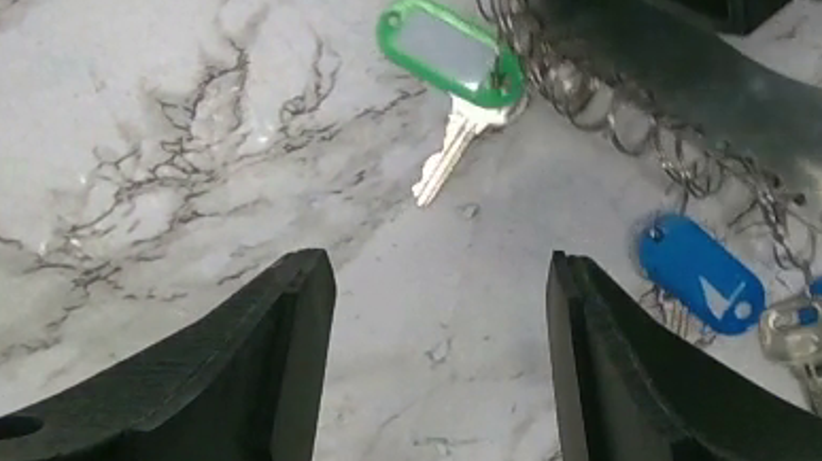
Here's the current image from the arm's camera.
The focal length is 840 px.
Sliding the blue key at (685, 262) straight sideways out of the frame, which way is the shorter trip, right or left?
right
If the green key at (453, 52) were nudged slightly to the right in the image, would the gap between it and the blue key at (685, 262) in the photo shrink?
yes
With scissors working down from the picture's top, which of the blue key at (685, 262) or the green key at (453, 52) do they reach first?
the green key
